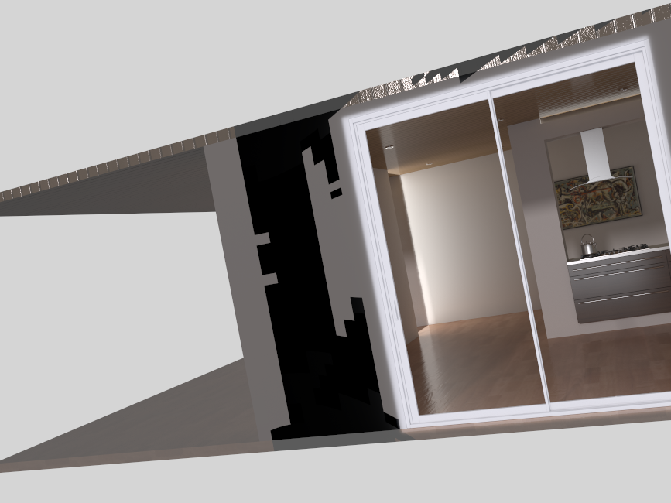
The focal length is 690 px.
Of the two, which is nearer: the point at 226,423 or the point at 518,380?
the point at 518,380

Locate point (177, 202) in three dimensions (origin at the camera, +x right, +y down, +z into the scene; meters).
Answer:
(-2.29, -0.71, 10.00)

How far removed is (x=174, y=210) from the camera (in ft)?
35.9

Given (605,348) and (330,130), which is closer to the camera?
(330,130)

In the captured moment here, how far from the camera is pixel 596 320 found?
27.0 feet

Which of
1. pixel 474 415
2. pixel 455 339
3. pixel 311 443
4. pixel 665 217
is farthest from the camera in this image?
pixel 455 339

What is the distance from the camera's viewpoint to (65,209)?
854cm

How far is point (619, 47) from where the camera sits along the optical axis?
4.87m

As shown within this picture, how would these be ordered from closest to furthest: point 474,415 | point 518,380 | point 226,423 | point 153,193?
point 474,415, point 518,380, point 226,423, point 153,193

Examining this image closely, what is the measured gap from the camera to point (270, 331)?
6.06 metres

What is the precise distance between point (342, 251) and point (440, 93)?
151 centimetres

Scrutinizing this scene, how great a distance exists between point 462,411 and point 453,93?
253 centimetres

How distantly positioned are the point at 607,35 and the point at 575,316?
14.2 ft

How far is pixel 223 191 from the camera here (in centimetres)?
614

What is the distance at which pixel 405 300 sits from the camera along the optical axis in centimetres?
1064

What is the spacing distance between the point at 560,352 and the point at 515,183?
4501 millimetres

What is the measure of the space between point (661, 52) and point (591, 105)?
3.48m

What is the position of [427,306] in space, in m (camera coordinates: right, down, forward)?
(1.63, 0.96, 12.10)

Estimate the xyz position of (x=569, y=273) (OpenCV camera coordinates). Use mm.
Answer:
(2840, 268, 8296)

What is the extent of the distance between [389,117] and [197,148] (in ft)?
6.02

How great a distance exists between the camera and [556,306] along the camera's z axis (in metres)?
8.46

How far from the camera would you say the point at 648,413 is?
16.2ft

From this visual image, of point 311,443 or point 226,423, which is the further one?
point 226,423
